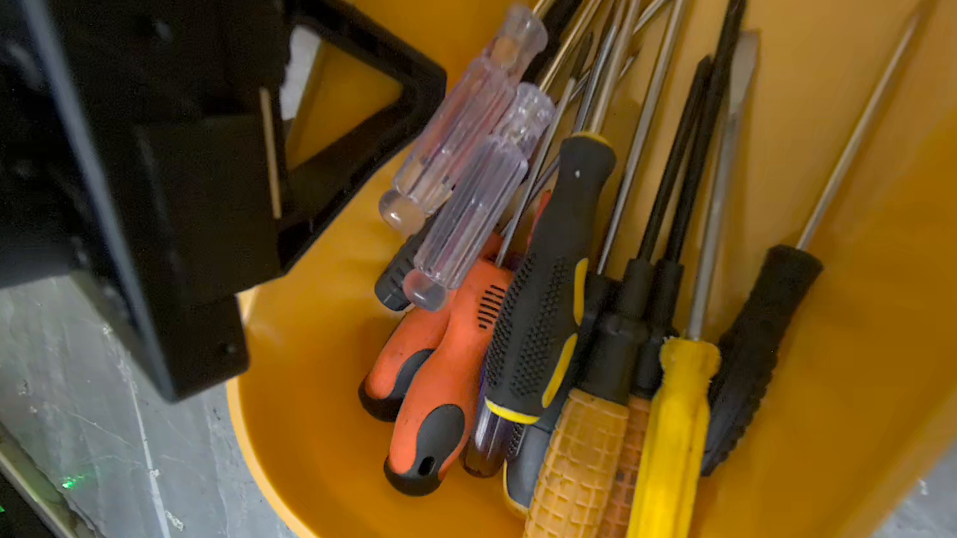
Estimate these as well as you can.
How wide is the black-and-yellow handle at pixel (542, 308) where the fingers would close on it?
2.0 centimeters
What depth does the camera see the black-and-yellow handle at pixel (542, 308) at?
12.6 centimeters
